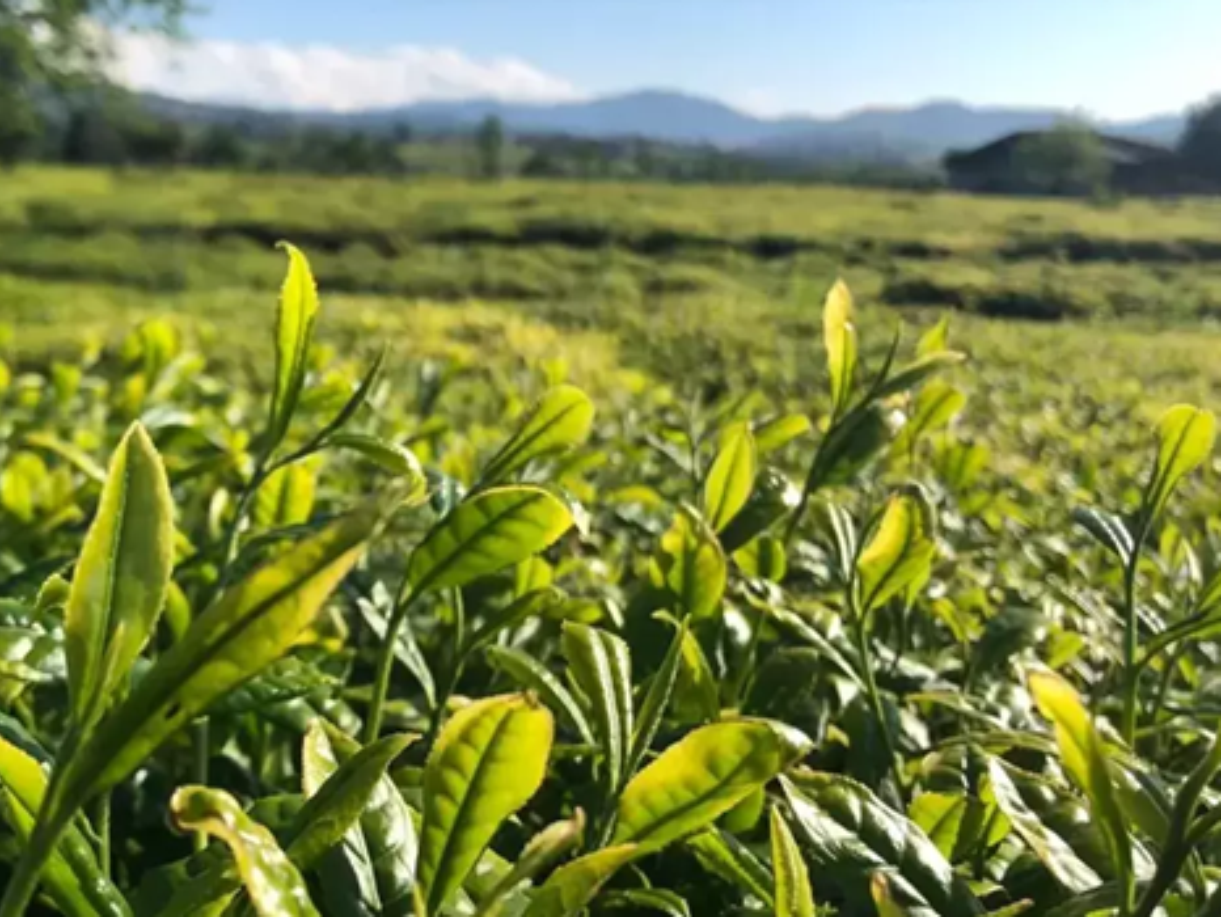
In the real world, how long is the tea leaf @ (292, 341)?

It comes to about 1.6 inches.

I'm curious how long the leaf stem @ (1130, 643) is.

I'd put the leaf stem @ (1130, 643) at 1.9 inches.

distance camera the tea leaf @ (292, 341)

Somewhere near 18.1 inches.

